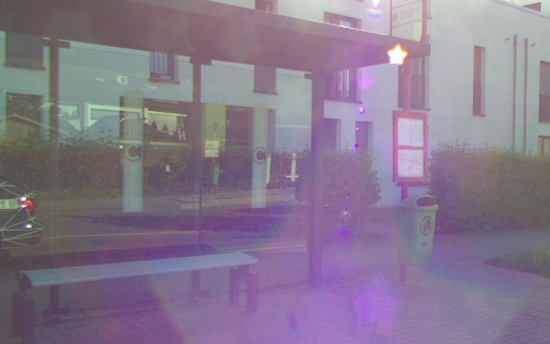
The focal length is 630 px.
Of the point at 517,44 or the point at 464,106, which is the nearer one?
the point at 464,106

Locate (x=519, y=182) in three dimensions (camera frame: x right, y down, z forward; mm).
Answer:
(5145, 215, 12773)

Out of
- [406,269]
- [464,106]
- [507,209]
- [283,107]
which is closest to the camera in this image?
[406,269]

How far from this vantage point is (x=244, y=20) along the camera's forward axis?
4559 millimetres

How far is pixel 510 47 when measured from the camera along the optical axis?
22216mm

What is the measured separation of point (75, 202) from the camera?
8.03 metres

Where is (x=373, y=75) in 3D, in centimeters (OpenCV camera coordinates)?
(292, -274, 1833)

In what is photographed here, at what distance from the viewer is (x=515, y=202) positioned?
12750 mm

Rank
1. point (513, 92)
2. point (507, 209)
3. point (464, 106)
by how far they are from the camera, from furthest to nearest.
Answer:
point (513, 92), point (464, 106), point (507, 209)

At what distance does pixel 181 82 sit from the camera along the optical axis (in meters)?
14.8

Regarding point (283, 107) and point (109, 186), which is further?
point (283, 107)

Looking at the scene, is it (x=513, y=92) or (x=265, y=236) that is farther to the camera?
(x=513, y=92)

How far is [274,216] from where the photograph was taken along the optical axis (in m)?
9.66

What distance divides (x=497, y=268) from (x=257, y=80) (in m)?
9.68

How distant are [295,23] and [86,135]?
9873 mm

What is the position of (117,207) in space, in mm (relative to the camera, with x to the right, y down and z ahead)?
(-1978, 435, 8324)

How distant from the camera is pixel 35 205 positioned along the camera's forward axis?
25.5 feet

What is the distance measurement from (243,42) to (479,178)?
8.11m

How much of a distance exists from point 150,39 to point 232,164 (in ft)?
12.8

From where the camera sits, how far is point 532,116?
23147mm

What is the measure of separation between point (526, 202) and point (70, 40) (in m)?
10.5

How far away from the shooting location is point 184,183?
8761mm

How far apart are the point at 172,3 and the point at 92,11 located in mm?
665
